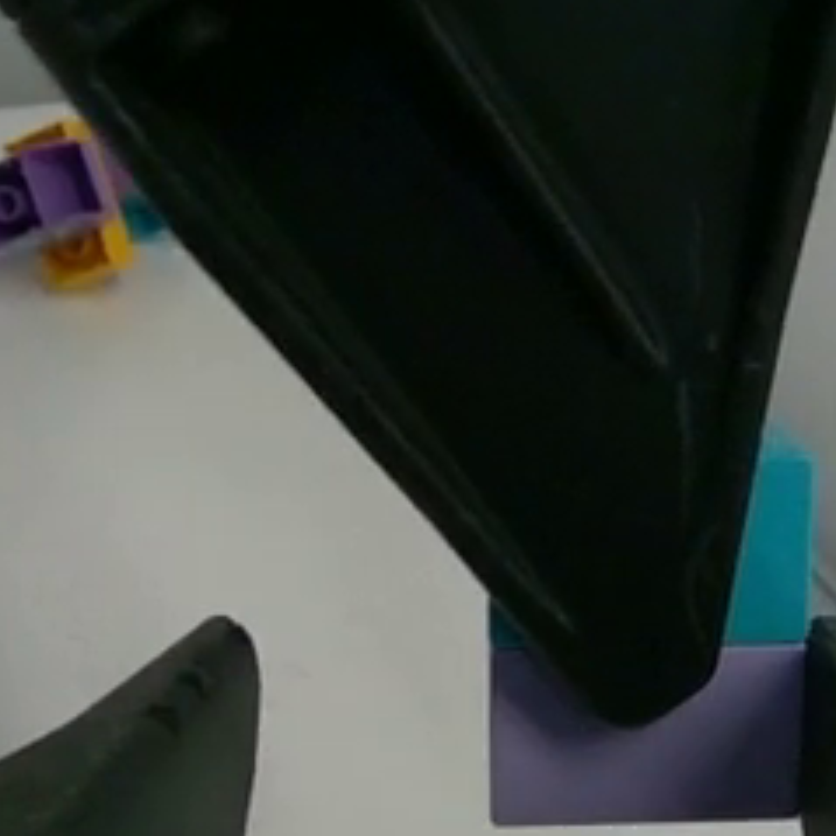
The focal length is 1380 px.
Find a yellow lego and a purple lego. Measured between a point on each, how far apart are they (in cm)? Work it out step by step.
Yellow lego: at (85, 260), depth ≈ 57.9 cm
Purple lego: at (715, 760), depth ≈ 13.6 cm
Offset in the image plane ≈ 23.6 cm
Depth offset = 57.9 - 13.6 = 44.3 cm
Total distance = √(offset in the image plane² + depth offset²) = √(23.6² + 44.3²) = 50.2 cm
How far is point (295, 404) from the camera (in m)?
0.585
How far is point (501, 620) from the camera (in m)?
0.134
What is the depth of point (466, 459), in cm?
12.1
